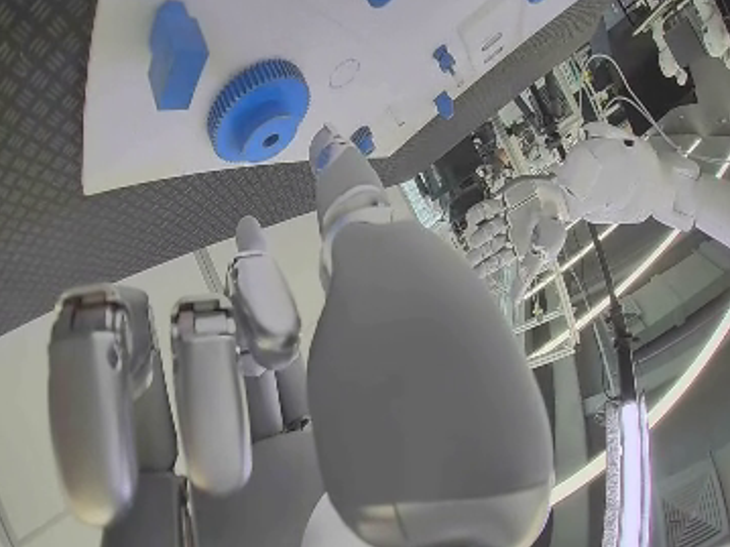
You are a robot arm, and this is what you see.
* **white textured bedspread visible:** no
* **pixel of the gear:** [259, 110]
